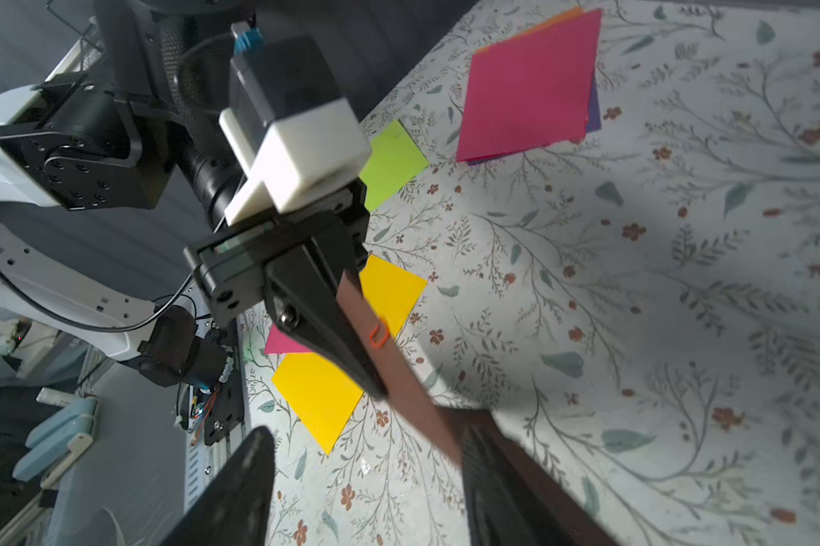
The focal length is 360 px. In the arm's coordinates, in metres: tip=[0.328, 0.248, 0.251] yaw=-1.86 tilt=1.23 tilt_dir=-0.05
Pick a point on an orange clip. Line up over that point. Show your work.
Orange clip: pixel (378, 343)
Going straight down, the gripper lands at: (564, 523)
Offset right in the image: about -0.023 m
Offset up in the image: about 0.049 m
Image right, in the arm's axes = (cos(yaw), sin(yaw)) = (cos(-1.86), sin(-1.86)) = (-0.285, -0.958)
Image up, in the arm's axes = (-sin(yaw), cos(yaw)) = (0.958, -0.285)
Move = offset right * image right + offset up * image up = -0.023 * (-0.285, -0.958) + 0.049 * (0.958, -0.285) = (0.053, 0.008) m
Target = tip + move = (0.328, 0.248) + (0.053, 0.008) = (0.381, 0.256) m
Distance to move = sqrt(0.053^2 + 0.008^2) = 0.054 m
Lined up already (within 0.02 m)? 0.054 >= 0.02, so no
